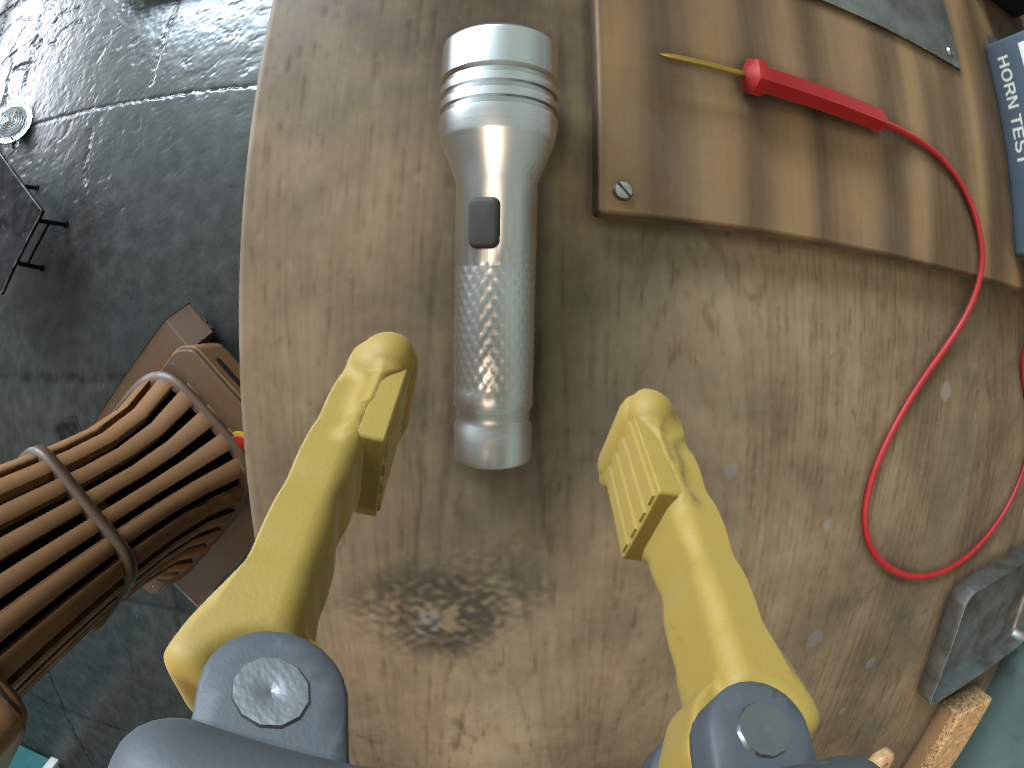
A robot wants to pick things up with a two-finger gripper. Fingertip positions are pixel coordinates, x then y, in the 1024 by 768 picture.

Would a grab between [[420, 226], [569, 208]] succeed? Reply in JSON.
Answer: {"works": true}

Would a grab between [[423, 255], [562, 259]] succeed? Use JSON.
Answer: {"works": true}

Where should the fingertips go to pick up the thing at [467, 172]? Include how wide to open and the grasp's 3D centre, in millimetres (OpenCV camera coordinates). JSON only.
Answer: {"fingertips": [[428, 254], [558, 256]], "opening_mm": 51, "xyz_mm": [-7, -50, 194]}

